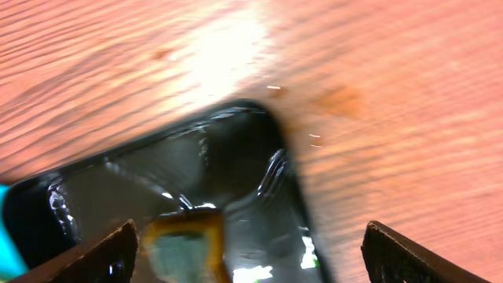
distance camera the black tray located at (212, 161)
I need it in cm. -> 19 cm.
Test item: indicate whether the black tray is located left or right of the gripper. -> Left.
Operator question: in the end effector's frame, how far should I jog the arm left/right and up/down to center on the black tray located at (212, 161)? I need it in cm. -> Left by 3 cm, down by 2 cm.
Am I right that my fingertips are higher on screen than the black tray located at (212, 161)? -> No.
